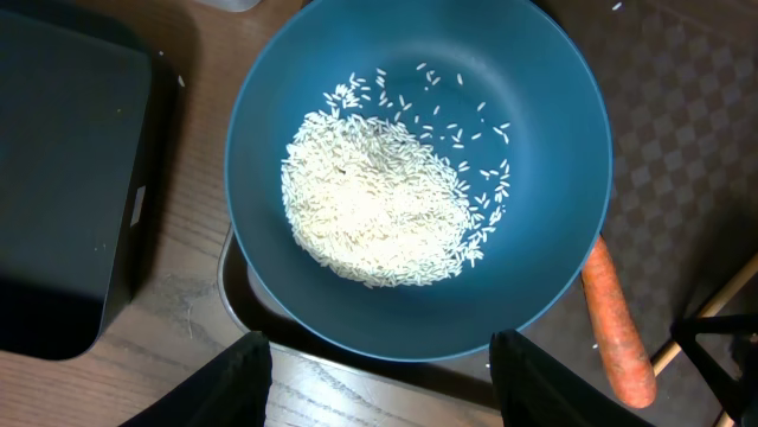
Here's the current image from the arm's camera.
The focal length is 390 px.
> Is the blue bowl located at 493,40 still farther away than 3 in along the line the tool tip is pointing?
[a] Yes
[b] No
a
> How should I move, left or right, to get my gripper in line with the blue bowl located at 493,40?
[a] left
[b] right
b
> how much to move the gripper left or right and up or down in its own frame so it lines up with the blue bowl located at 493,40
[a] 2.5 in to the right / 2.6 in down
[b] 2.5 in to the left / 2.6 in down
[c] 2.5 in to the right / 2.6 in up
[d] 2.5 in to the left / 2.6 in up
c
